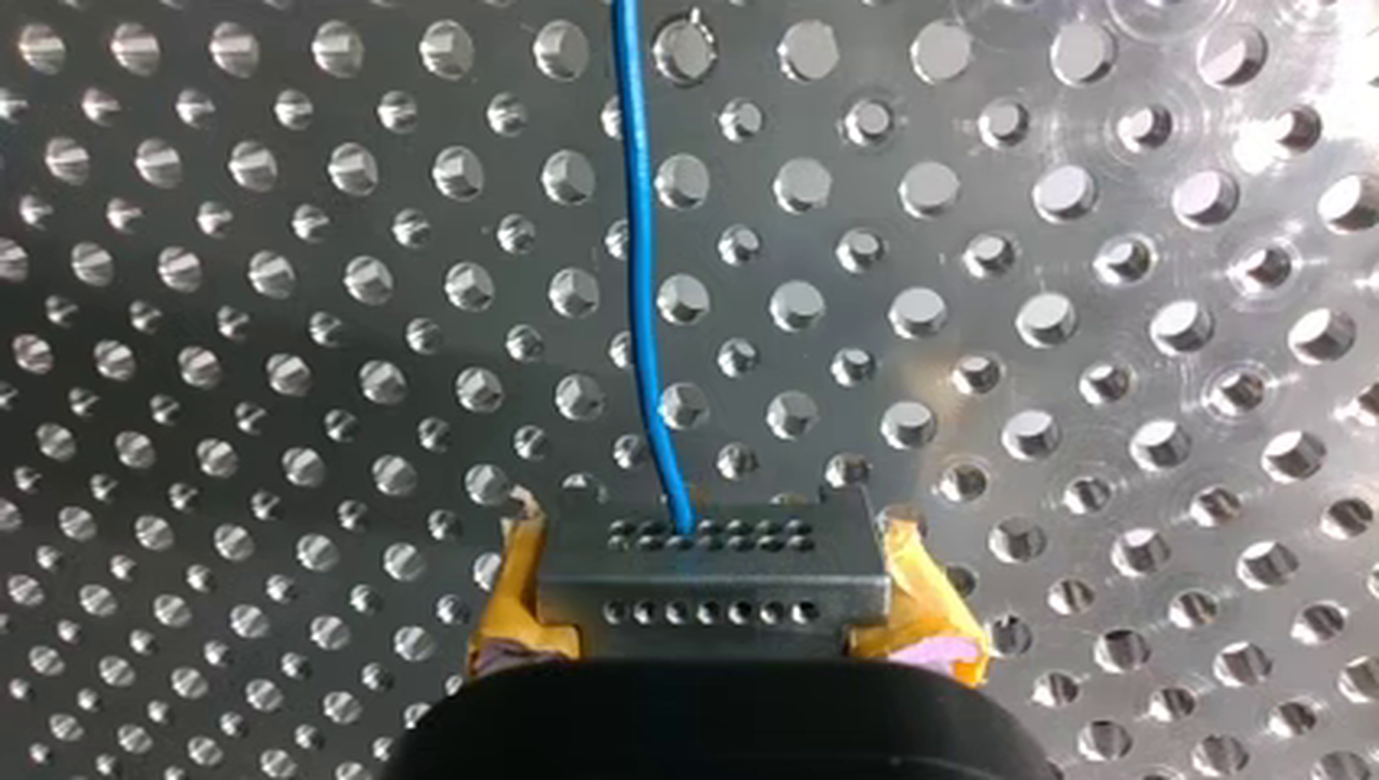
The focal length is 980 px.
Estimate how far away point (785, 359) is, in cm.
17.0
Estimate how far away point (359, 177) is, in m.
0.175
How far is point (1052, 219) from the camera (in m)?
0.152
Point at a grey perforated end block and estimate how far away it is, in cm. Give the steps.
Position in the image: (752, 589)
Edges: (541, 573), (886, 573)
Size in pixels = 886 - 541 = 345 px
Real size ~ 4.0 cm
Distance = focal length * real size / size in pixels = 980 * 4.0 / 345 = 11.4 cm
